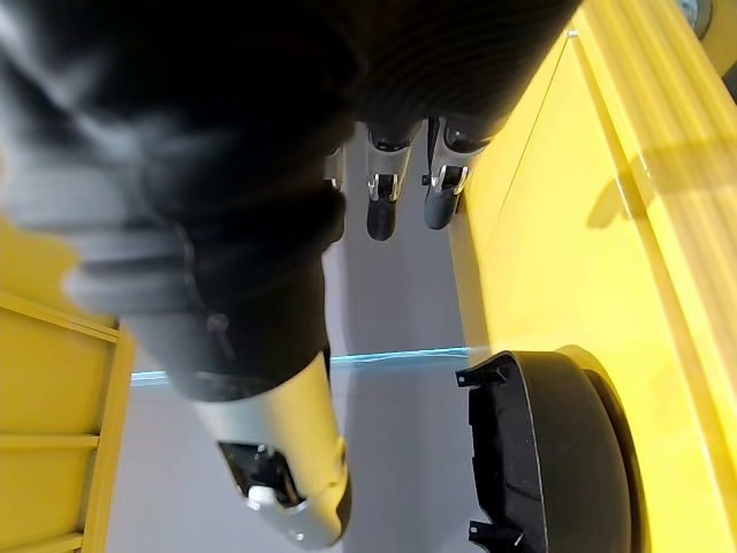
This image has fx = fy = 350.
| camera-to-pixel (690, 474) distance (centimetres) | 14.8 |
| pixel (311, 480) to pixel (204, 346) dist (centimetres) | 5.2 |
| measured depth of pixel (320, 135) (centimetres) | 5.5 |
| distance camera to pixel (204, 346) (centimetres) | 6.9 |
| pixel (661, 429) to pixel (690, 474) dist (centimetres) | 2.3 |
